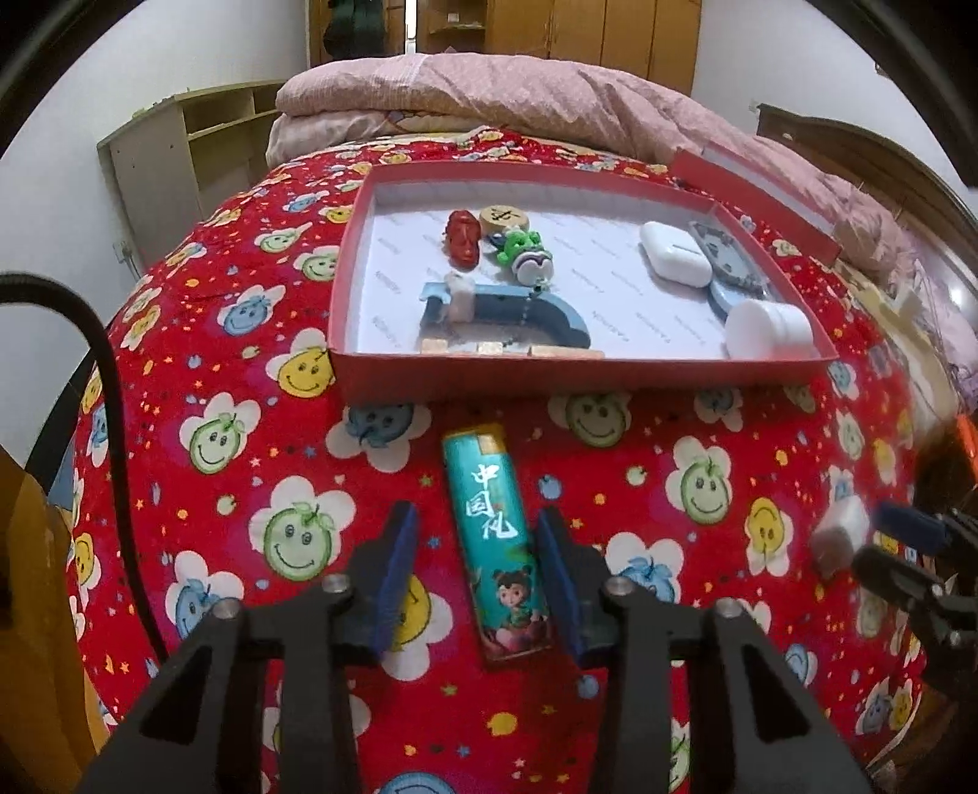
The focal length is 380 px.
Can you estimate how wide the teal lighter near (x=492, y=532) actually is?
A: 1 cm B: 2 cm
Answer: B
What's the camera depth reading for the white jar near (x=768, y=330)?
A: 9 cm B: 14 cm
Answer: B
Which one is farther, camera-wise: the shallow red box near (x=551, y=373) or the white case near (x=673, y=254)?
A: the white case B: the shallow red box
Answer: A
